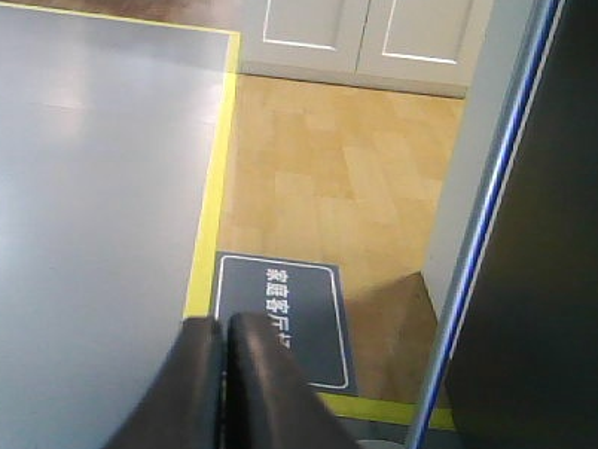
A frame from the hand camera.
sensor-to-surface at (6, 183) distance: 1.97 m
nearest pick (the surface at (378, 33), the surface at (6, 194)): the surface at (6, 194)
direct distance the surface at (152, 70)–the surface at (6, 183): 1.04 m
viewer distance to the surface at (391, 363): 1.57 m
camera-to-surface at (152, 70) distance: 2.86 m
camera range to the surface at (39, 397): 1.34 m
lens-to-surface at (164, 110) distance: 2.53 m
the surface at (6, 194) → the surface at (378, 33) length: 1.63 m
